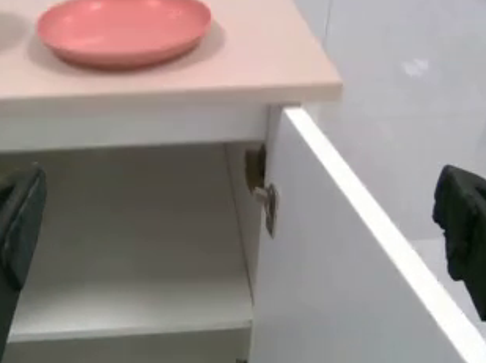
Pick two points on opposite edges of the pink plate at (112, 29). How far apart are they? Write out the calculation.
True size ≈ 16.1 cm
Endpoints: (38, 34), (209, 24)
Size in the image = √((209 − 38)² + (34 − 24)²) = 171 px
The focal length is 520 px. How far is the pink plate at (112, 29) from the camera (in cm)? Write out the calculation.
Distance from the camera = focal length × true size ÷ size in the image = 520 × 16.1 ÷ 171 = 49.0 cm
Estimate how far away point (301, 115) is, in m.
0.420
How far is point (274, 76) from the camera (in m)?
0.428
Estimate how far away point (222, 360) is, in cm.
91.3
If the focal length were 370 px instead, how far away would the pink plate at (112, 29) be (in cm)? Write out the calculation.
Distance from the camera = focal length × true size ÷ size in the image = 370 × 16.1 ÷ 171 = 34.8 cm
